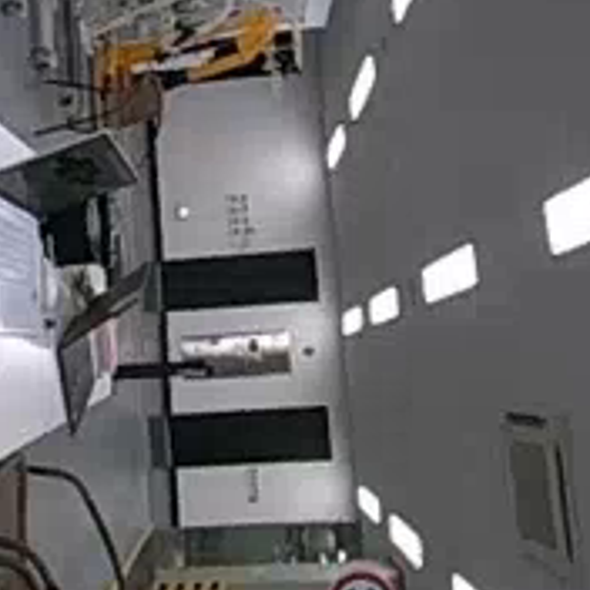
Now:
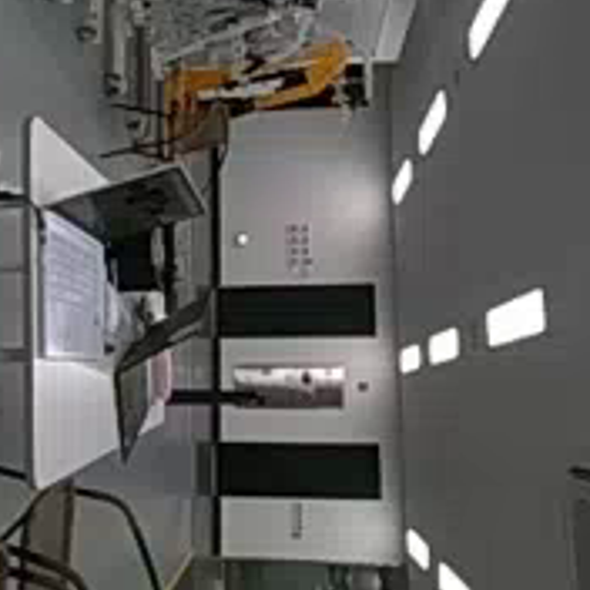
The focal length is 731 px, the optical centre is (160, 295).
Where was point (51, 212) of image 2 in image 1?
out of view
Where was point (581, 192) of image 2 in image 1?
[505, 148]
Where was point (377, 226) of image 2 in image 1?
[314, 191]
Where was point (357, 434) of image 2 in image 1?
[305, 397]
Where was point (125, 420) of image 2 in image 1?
[71, 396]
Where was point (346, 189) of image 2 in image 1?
[283, 156]
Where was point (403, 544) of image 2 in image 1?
[355, 501]
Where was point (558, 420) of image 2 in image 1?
[493, 369]
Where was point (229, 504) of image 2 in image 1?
[185, 475]
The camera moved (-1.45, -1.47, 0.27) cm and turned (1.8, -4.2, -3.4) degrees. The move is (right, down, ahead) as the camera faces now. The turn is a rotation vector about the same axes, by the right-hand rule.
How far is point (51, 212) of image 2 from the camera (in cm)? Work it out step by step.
Match in image 1: out of view, so can't triangulate
Depth ~ 119.5 cm
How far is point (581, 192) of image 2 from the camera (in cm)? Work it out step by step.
Match in image 1: (505, 148)
Lens distortion: small
With the camera's turn undone = (505, 148) rotated by (-1.8, 4.2, 3.4) degrees = (579, 189)
Shift in y = 189 - 192 = -3 px, too small to triangulate
Depth ~ 397.1 cm
